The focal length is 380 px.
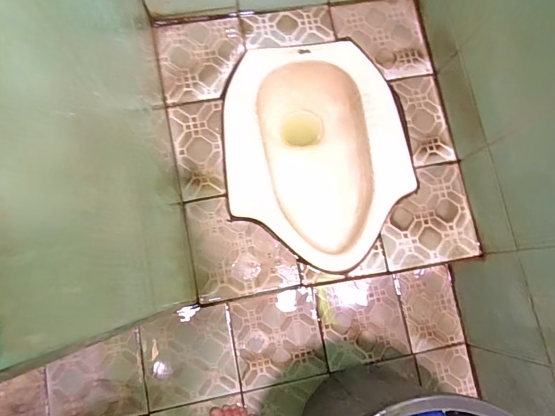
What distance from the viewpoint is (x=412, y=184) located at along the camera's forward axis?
81.4cm

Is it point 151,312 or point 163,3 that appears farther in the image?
point 163,3

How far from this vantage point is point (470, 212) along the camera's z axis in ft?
2.674

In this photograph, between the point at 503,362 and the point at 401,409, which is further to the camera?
the point at 503,362

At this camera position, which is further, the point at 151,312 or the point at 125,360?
the point at 125,360

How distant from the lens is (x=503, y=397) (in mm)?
807

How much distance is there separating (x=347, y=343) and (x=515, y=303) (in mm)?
358

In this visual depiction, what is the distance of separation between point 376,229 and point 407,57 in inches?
16.30

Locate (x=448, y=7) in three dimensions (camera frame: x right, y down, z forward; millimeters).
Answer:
(348, -408, 780)

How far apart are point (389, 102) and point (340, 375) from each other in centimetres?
60.7

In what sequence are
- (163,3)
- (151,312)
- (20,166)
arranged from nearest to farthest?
1. (20,166)
2. (151,312)
3. (163,3)

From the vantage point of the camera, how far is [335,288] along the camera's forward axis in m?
0.908

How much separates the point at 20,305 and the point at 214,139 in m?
0.657

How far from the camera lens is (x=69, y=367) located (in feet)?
2.747

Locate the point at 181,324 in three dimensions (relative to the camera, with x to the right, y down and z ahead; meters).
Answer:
(-0.219, 0.265, 0.870)

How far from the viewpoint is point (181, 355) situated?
86.1 cm

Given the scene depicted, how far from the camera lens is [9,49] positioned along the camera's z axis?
0.191 metres

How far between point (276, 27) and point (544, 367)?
0.856m

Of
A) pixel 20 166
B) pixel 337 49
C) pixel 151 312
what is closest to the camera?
pixel 20 166

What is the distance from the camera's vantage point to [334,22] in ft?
2.873

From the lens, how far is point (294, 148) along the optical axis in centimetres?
91.9

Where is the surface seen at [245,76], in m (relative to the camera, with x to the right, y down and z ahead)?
(-0.070, -0.284, 0.825)

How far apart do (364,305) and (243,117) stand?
1.697 ft
